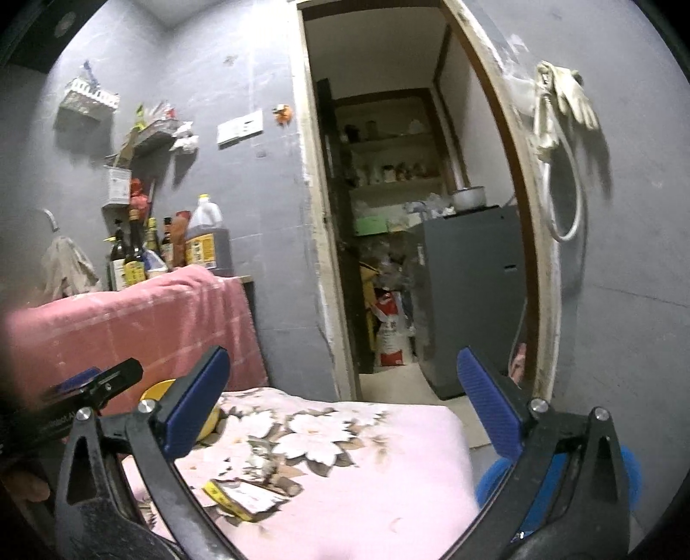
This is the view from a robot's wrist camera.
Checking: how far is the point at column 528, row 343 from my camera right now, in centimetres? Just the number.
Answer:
78.8
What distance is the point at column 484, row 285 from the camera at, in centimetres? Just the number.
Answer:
103.9
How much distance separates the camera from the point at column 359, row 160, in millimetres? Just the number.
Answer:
1983
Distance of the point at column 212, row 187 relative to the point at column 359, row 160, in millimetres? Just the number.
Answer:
1460
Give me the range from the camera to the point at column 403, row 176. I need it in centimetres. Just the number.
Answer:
194.4
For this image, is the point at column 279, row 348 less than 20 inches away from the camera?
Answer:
no
